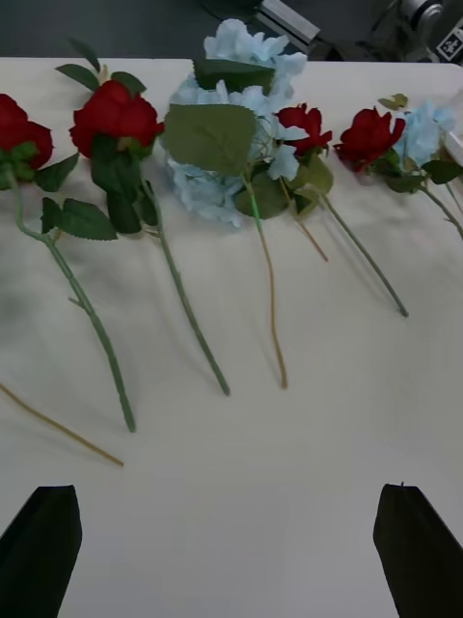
**Question:** the blue flower near [222, 163] further from lens than the spot at pixel [186, 603]
[A] Yes
[B] No
**Answer:** [A] Yes

**Question:** the red flowers near [117, 112] further from lens than the spot at pixel [420, 96]
[A] Yes
[B] No
**Answer:** [B] No

**Question:** the spot at pixel [354, 74] further from lens than the spot at pixel [365, 380]
[A] Yes
[B] No
**Answer:** [A] Yes

**Question:** the spot at pixel [39, 311] further from lens than the spot at pixel [230, 341]
[A] No
[B] Yes
**Answer:** [A] No

**Question:** At what distance from the camera does the spot at pixel [219, 72] appear?
[A] 81.9 cm
[B] 177.2 cm
[C] 37.9 cm
[D] 17.5 cm
**Answer:** [C] 37.9 cm

**Question:** How much distance lies between the blue flower near [222, 163] and the spot at pixel [230, 341], point to point?
[A] 18.2 cm
[B] 6.5 cm
[C] 10.9 cm
**Answer:** [A] 18.2 cm

